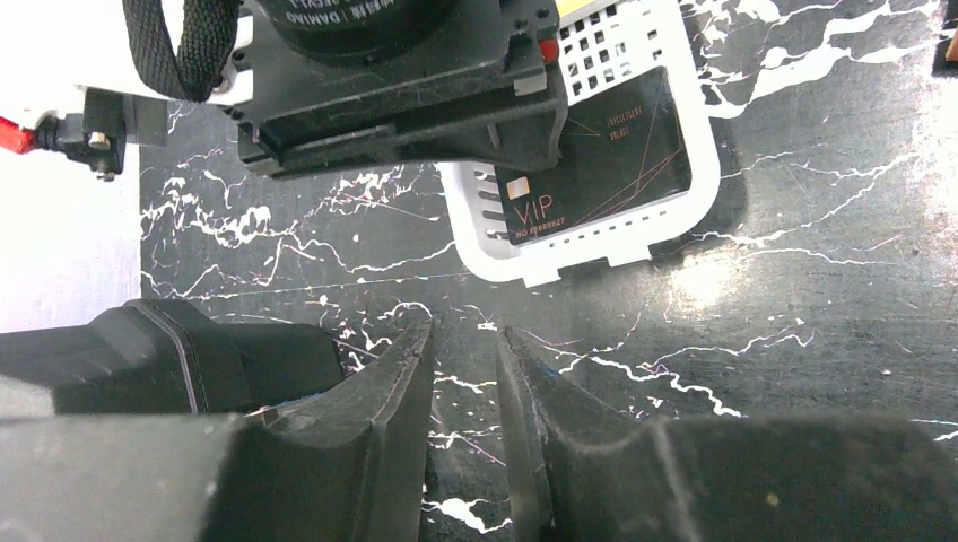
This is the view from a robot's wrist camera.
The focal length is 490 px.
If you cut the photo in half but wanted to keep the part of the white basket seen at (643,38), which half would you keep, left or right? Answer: right
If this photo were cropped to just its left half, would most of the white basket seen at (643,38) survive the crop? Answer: no
